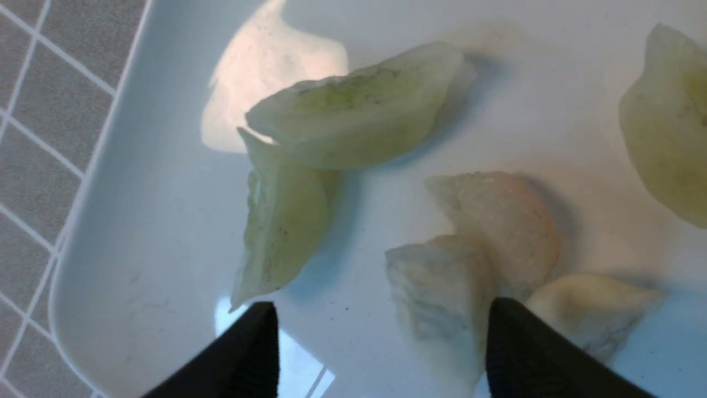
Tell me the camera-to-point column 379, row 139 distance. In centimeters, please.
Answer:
14.1
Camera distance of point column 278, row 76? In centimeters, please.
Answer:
16.7
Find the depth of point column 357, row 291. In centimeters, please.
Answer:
17.0
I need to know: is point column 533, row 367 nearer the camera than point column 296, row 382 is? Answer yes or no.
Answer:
Yes
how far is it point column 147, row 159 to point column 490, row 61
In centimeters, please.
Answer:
12.2
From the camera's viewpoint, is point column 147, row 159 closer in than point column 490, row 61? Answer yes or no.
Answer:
No
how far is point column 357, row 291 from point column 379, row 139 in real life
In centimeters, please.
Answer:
5.6
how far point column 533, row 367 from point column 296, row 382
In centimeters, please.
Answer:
11.4
